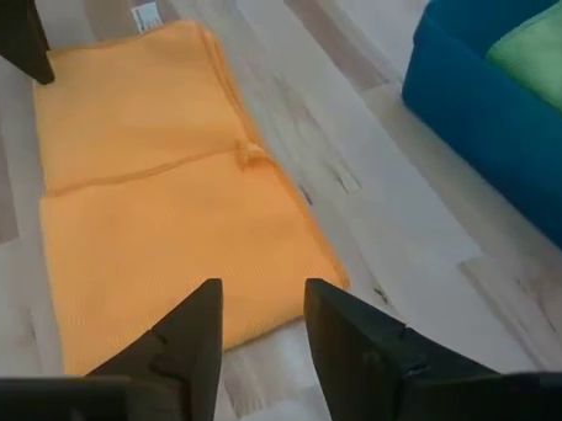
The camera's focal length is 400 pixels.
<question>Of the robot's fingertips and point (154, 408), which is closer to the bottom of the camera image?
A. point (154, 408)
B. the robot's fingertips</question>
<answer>A</answer>
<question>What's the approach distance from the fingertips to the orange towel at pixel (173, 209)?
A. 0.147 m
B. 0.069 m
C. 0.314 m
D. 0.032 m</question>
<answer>A</answer>
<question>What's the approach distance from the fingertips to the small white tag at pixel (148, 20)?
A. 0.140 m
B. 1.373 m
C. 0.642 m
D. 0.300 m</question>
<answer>D</answer>
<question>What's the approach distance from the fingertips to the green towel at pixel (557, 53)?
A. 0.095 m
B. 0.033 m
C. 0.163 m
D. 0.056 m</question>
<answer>C</answer>
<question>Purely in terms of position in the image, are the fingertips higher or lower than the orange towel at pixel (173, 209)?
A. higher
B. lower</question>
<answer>B</answer>
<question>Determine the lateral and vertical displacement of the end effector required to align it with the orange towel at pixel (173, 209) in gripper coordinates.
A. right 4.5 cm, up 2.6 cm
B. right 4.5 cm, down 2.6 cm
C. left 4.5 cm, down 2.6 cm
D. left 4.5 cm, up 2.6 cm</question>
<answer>C</answer>
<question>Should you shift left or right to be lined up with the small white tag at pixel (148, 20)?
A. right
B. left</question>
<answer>B</answer>
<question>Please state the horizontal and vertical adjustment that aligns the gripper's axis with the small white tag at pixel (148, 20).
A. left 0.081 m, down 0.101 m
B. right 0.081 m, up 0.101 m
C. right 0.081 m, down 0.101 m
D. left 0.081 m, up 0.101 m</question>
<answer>D</answer>
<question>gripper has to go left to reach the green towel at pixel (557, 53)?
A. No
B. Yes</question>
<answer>A</answer>
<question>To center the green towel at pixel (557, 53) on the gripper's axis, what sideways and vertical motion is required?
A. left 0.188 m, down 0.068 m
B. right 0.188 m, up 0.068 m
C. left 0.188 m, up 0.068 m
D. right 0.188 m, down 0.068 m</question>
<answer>B</answer>
